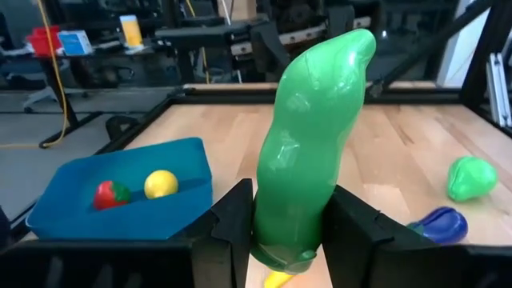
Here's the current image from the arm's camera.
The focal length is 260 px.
Along its longest axis, the green cucumber measures 8.3 cm.
In reality, the green cucumber is 2.5 cm wide.
Of the pair the lemon and the green cucumber, the one farther out is the lemon.
From the viewpoint of this photo, the strawberry is 32.2 cm away.
